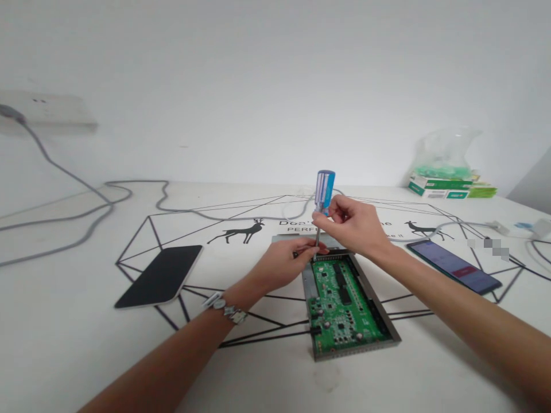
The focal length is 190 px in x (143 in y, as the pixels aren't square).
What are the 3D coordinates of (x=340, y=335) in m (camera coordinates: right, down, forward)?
(0.080, 0.215, 0.218)

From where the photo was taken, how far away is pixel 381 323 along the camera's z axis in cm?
21.4

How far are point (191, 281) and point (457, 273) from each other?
1.547 ft

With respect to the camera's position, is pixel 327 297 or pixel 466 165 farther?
pixel 466 165

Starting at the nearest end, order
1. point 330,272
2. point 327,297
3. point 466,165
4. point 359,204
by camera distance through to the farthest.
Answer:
point 359,204
point 327,297
point 330,272
point 466,165

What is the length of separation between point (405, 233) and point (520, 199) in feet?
2.58

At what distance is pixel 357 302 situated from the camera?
25.6 cm

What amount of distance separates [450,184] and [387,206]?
0.982 ft

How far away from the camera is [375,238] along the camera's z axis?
21.2 cm

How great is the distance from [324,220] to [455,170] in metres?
0.73

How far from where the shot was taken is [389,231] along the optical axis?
1.436ft

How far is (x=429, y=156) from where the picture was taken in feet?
2.13

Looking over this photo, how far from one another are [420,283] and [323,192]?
0.595ft

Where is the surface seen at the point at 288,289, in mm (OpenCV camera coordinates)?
(21, 179, 303)

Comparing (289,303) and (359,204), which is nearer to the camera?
(359,204)

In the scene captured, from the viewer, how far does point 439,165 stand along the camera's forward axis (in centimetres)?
62.9

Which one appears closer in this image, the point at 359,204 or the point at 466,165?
the point at 359,204

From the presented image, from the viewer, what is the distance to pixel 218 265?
0.38 m

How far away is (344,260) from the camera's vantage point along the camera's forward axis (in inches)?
13.41

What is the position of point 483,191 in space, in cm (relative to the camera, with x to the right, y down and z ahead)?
(83.7, -8.2, 58.2)

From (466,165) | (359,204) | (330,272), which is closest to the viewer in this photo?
(359,204)

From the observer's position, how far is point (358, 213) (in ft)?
0.73

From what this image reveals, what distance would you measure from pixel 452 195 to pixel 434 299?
0.70 meters
